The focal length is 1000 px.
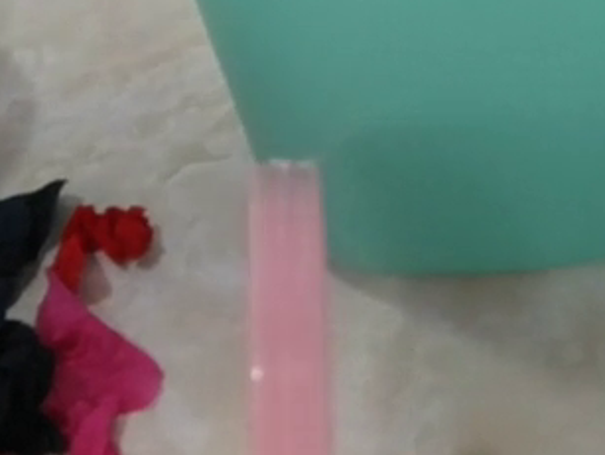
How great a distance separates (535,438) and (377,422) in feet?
0.168

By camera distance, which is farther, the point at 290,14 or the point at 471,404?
the point at 471,404

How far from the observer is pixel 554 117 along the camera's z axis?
0.256 m

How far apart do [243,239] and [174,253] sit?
2.6 centimetres

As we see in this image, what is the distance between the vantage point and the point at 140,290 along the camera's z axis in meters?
0.360

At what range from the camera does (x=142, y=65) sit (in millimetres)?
418

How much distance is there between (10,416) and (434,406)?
0.455 feet

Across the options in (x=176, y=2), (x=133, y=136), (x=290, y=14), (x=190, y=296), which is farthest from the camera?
(x=176, y=2)

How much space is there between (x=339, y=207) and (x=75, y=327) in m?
0.103

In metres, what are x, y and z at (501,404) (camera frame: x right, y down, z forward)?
(0.065, 0.057, 0.321)

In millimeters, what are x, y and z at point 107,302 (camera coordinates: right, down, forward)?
(-71, 27, 359)

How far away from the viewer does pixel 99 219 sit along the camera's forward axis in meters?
0.364

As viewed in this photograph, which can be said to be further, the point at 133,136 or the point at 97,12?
the point at 97,12

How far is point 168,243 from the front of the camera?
0.370 meters

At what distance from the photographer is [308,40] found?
241mm

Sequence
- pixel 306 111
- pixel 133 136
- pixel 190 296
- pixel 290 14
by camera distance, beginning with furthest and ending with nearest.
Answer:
pixel 133 136 → pixel 190 296 → pixel 306 111 → pixel 290 14

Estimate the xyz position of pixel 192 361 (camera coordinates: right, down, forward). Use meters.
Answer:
(-0.038, 0.046, 0.343)

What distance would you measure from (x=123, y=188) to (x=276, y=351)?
10.99 inches

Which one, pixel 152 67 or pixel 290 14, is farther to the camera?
pixel 152 67

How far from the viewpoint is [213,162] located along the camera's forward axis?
38.7 cm

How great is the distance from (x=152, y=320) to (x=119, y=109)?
0.100 metres

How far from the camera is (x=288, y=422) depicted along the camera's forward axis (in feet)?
0.369

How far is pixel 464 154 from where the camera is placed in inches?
10.79
